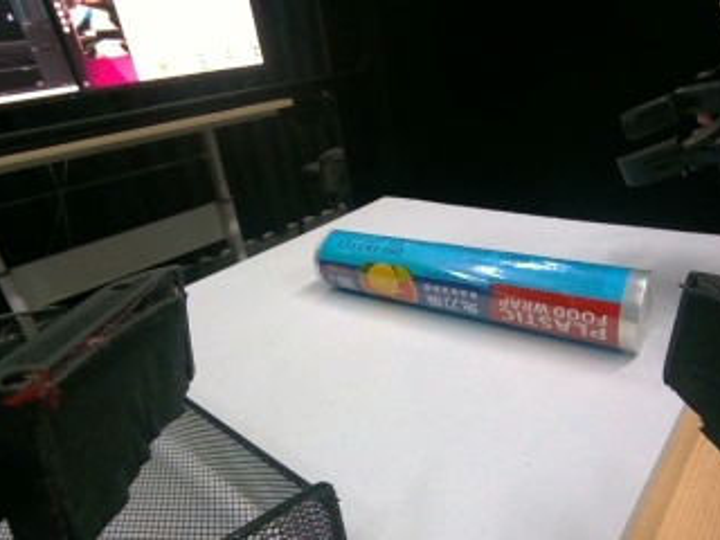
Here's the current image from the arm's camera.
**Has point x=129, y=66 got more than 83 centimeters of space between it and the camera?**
yes

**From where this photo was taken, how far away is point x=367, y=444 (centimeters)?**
It's roughly 30.8 centimeters from the lens.

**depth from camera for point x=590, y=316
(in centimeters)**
Looks like 33.7 centimeters.

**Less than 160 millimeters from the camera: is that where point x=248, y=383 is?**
no

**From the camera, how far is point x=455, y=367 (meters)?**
0.365 meters from the camera.

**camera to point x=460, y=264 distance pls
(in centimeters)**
40.6 centimeters.

